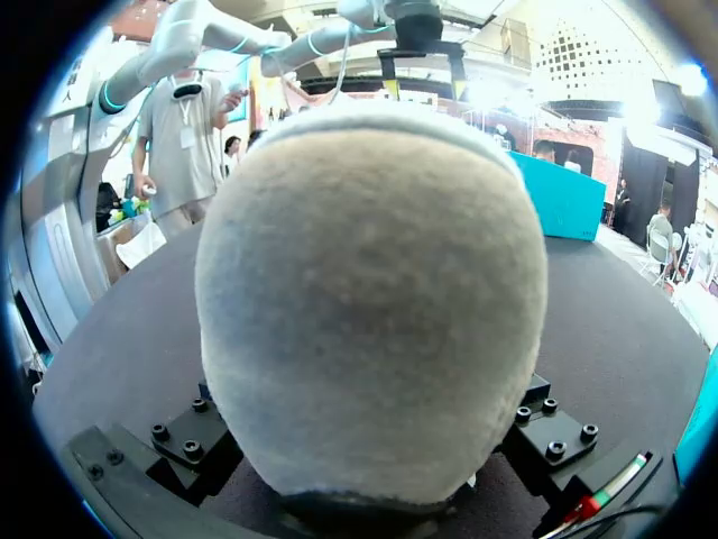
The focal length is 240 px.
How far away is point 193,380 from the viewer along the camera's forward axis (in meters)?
0.111

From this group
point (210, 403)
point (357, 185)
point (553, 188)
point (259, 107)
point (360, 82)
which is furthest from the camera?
point (360, 82)

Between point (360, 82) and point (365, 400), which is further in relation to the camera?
point (360, 82)

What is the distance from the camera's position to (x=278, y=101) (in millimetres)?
3549

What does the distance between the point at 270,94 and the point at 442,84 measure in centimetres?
405.3

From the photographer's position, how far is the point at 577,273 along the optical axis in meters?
0.238

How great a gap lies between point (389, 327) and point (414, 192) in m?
0.022

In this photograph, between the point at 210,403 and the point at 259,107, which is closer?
the point at 210,403

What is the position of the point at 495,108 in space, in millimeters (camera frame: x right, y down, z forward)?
(2872, -4016, 4048)

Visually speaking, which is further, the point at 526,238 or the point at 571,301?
the point at 571,301

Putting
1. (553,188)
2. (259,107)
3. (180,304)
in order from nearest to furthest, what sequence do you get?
1. (180,304)
2. (553,188)
3. (259,107)

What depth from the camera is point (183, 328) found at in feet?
0.495

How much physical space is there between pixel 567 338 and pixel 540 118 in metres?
6.758

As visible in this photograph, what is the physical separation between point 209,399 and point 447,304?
0.091 meters

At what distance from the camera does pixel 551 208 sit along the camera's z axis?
329mm

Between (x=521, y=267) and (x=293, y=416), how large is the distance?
0.051 meters

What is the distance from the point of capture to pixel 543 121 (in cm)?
388.1

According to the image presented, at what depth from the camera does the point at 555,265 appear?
25.7cm

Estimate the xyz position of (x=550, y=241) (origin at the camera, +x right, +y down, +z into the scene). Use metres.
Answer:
(0.312, -0.061, 0.335)

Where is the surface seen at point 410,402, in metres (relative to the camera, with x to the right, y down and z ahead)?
(0.006, 0.022, 0.037)

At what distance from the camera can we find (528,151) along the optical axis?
4.274 metres

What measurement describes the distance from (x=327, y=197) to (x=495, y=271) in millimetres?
31

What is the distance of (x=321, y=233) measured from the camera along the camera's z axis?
3.6cm
